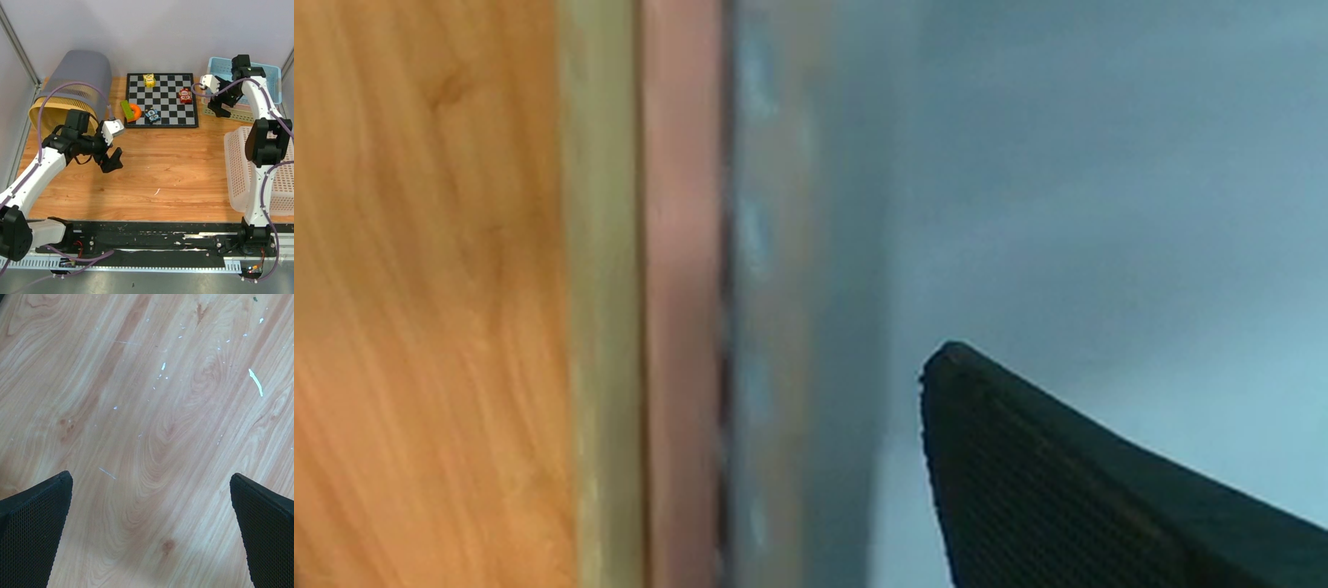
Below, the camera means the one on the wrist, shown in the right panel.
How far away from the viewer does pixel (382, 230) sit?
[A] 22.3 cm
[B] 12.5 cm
[A]
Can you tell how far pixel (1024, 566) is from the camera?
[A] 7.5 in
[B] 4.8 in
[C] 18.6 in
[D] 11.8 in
[B]
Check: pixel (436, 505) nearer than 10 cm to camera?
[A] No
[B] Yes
[A]
